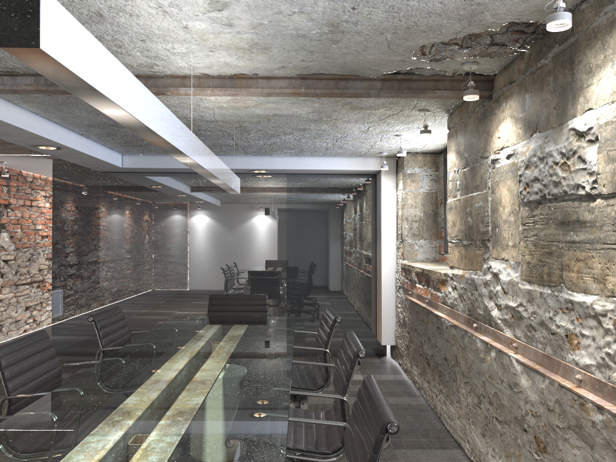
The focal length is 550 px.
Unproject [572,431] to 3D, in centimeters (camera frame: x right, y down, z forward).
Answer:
(96, 73, 199)

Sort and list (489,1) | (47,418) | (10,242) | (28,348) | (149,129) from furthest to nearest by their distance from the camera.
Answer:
(10,242), (28,348), (489,1), (47,418), (149,129)

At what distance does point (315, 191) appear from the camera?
19.9 feet

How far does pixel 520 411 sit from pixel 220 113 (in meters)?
2.58

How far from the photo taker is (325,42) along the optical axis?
2371 mm

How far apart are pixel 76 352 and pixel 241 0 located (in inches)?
203

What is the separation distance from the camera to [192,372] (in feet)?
7.83

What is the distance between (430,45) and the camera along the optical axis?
2.48m

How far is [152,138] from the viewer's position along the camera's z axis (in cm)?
183

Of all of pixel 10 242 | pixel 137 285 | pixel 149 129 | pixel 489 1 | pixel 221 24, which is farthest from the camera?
pixel 137 285

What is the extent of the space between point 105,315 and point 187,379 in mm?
1327

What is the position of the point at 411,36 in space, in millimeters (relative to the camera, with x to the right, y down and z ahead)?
(433, -818, 2291)

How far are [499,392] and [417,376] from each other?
191 cm

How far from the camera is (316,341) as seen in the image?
11.8 feet

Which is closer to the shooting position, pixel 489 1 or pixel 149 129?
pixel 149 129

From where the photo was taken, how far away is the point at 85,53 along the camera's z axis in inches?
45.4

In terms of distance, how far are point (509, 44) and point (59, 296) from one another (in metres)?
5.37

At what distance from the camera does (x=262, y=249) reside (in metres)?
6.07

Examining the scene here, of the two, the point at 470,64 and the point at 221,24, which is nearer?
the point at 221,24

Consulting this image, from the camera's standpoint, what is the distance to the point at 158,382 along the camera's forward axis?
2.21m

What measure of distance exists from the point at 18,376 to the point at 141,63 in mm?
1539

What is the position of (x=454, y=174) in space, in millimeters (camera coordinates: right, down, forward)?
(955, -372, 3565)

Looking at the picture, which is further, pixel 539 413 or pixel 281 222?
pixel 281 222
